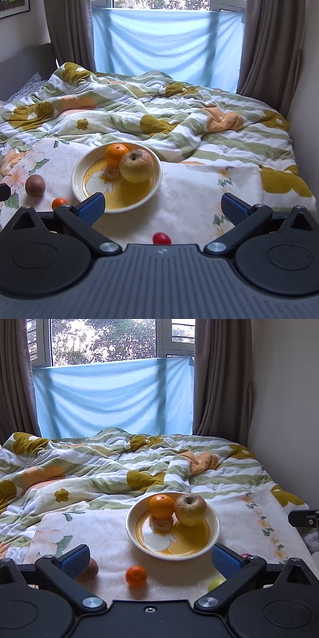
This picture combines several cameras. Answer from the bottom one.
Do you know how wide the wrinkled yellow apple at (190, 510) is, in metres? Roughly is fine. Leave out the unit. 0.07
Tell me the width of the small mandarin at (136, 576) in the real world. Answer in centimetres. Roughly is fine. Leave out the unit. 4
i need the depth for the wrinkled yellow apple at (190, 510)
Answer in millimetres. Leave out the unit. 388
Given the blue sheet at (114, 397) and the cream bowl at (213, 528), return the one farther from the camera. blue sheet
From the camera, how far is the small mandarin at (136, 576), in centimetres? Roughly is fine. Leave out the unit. 31
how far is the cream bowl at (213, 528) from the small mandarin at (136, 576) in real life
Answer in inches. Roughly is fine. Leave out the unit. 8
